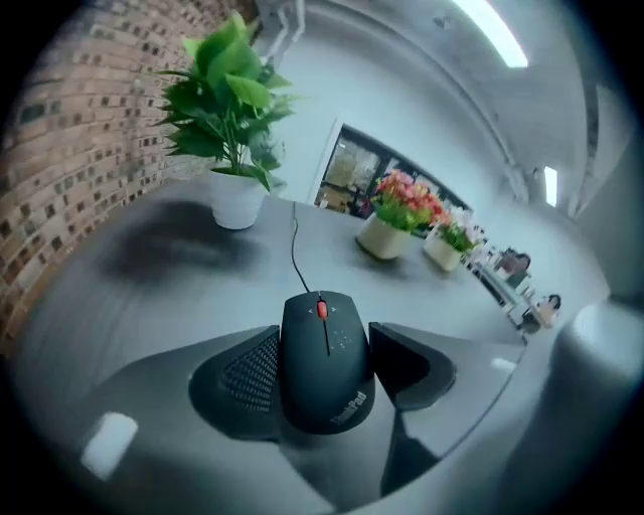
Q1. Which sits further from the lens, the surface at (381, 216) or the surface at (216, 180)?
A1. The surface at (381, 216).

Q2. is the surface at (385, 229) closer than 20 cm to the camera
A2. No.

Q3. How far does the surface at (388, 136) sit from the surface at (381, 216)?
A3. Approx. 222.4 cm.

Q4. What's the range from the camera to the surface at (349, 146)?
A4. Approx. 187.9 cm.

